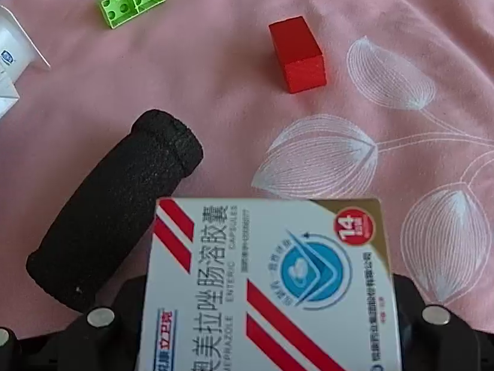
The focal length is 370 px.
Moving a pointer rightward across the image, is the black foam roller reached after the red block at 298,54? No
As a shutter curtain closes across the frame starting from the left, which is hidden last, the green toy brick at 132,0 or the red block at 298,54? The red block
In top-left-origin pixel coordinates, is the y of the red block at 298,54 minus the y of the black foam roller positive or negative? Negative
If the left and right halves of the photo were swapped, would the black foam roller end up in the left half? No
